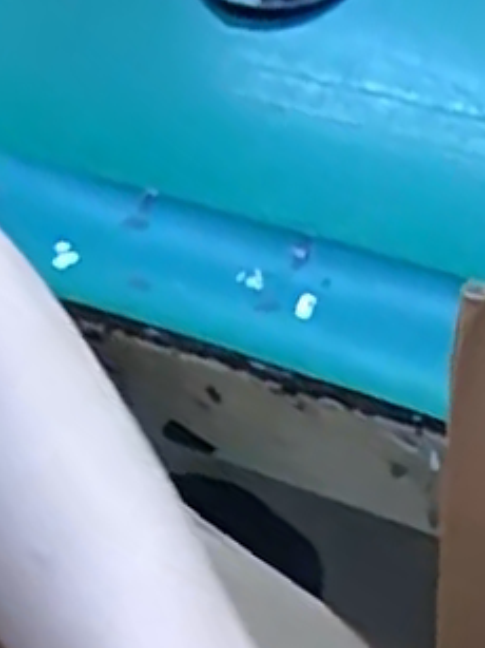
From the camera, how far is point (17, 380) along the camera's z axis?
301 mm

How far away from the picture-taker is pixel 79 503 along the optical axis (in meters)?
0.293

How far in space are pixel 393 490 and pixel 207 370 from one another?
6.3 cm

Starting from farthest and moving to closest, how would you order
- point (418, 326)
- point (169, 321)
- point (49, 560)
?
point (169, 321) → point (418, 326) → point (49, 560)

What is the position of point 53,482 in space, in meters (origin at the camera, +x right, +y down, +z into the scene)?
(-0.043, 0.036, 0.294)

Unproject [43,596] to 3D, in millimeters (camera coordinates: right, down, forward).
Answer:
(-45, 61, 286)

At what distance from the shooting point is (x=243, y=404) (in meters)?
0.364

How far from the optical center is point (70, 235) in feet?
1.276

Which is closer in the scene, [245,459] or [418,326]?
[418,326]

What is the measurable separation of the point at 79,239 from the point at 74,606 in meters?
0.138

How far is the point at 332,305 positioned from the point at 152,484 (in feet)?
0.250

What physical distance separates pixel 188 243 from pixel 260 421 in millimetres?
58

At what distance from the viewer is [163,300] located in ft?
1.201

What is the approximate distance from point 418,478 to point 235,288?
0.254 feet

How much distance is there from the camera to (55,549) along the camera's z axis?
0.286 meters

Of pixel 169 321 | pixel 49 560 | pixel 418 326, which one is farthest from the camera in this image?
pixel 169 321

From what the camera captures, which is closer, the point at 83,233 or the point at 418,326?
the point at 418,326

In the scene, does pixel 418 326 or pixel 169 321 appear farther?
pixel 169 321

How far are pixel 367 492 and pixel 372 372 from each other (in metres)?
0.052

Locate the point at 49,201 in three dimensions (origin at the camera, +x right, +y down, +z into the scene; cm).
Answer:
(-6.0, -3.8, 39.1)

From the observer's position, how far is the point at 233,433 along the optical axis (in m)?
0.379

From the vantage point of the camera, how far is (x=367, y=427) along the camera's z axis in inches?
13.52

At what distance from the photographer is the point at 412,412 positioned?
1.087 ft
